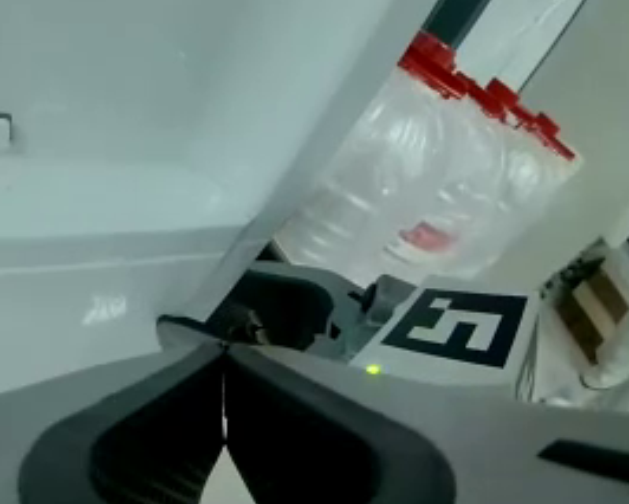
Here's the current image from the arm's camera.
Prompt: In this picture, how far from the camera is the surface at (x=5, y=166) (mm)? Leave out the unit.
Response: 100

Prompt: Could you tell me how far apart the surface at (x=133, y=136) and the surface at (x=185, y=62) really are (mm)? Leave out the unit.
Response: 39

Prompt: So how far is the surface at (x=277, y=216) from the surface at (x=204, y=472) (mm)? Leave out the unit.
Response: 118

